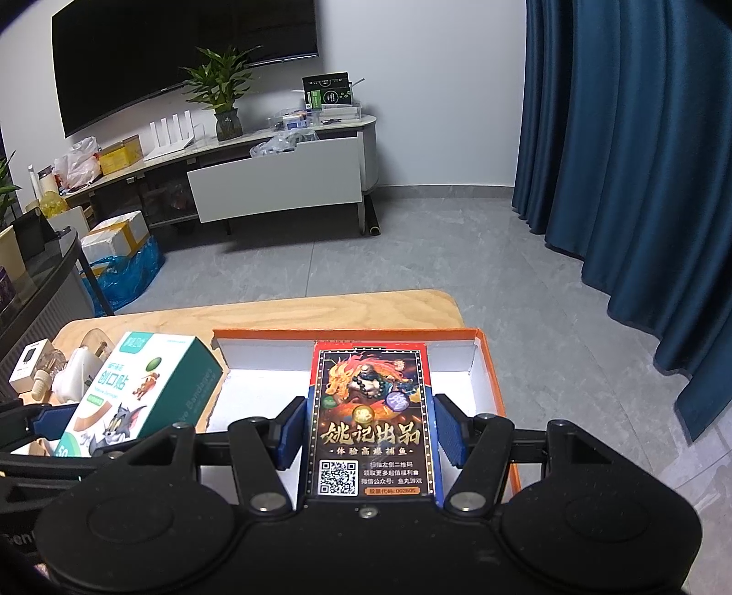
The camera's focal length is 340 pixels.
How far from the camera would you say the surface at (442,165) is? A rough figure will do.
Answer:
Roughly 59 in.
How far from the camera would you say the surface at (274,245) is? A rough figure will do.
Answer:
Roughly 52 in.
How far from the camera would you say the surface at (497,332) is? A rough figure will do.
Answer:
Roughly 35 in.
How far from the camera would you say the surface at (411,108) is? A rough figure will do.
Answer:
Roughly 52 in.
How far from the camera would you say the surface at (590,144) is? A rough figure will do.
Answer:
Roughly 35 in.
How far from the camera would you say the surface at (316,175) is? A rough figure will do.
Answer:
Roughly 41 in.
